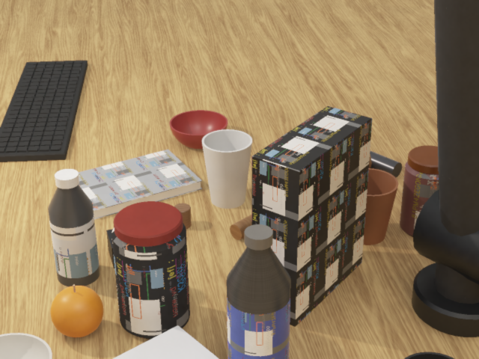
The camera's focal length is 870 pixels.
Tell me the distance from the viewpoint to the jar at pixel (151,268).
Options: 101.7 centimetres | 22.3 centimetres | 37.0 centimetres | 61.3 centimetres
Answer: 101.7 centimetres
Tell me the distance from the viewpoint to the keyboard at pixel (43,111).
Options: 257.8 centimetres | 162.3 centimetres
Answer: 162.3 centimetres
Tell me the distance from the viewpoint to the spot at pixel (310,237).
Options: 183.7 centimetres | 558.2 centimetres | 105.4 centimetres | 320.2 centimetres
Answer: 105.4 centimetres
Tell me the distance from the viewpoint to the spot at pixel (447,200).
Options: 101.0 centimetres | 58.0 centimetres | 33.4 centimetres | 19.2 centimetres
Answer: 101.0 centimetres
